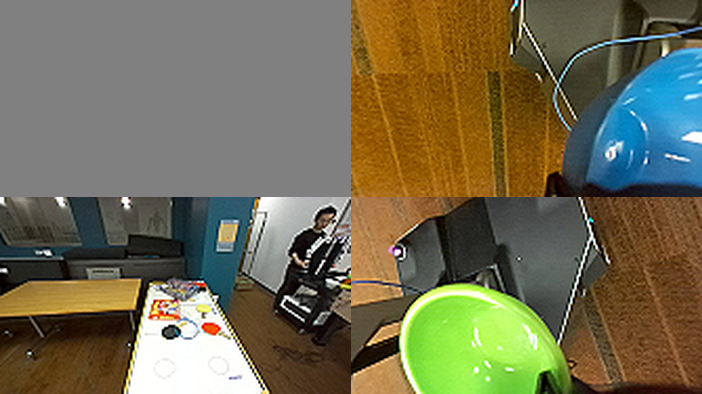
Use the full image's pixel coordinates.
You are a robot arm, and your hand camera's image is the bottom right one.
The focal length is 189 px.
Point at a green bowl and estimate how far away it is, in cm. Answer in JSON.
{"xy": [477, 338], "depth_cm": 16.0}
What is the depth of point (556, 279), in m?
0.46
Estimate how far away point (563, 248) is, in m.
0.46
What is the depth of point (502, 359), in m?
0.16
